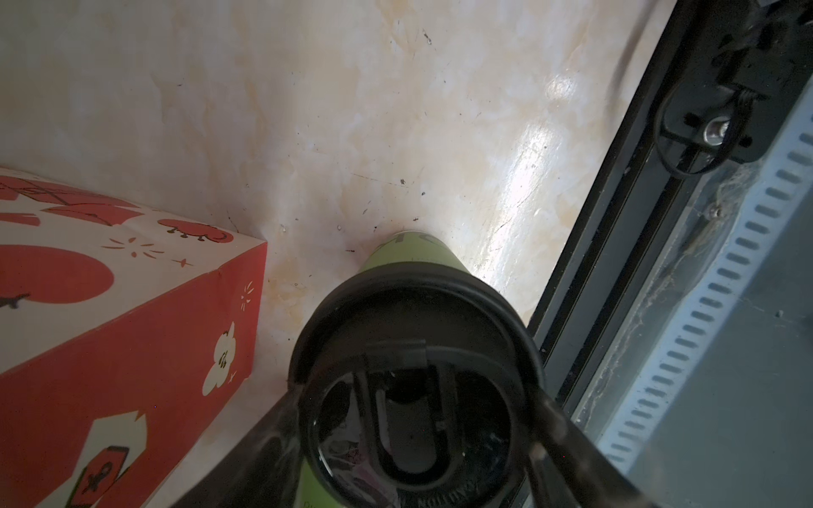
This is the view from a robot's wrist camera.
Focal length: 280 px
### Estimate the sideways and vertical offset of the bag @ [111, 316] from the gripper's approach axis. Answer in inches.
Move the gripper 4.0 in left and 0.9 in up.

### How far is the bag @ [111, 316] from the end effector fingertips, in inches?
I'd put it at 4.2 in.

